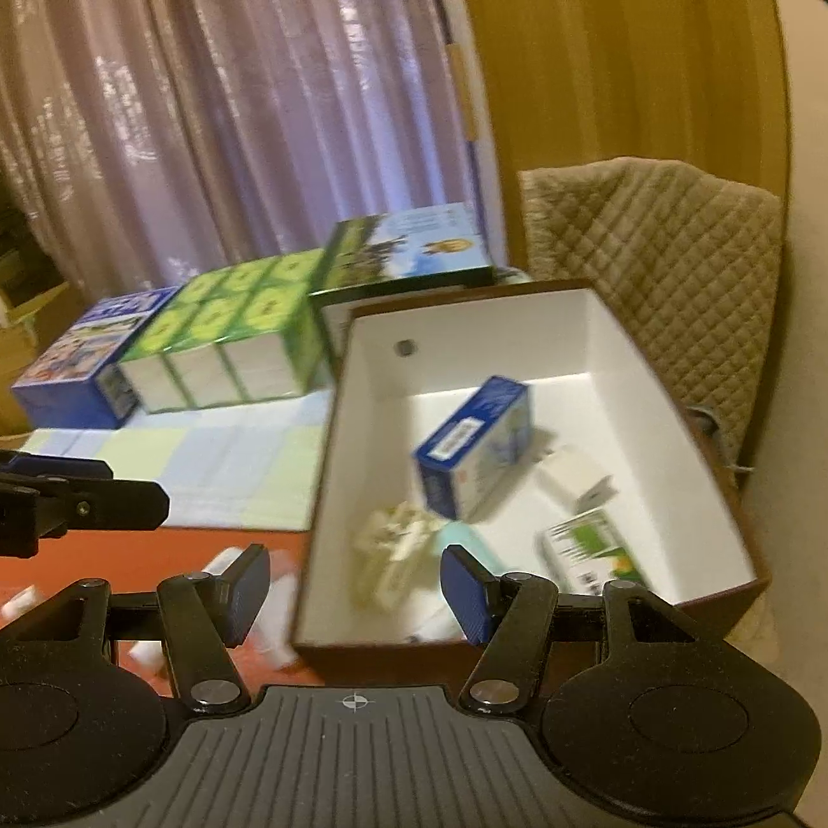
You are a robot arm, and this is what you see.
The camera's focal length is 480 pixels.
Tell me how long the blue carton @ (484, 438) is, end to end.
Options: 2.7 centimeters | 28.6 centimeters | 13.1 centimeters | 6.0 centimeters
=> 13.1 centimeters
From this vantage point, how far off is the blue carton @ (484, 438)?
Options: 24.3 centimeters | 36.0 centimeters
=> 36.0 centimeters
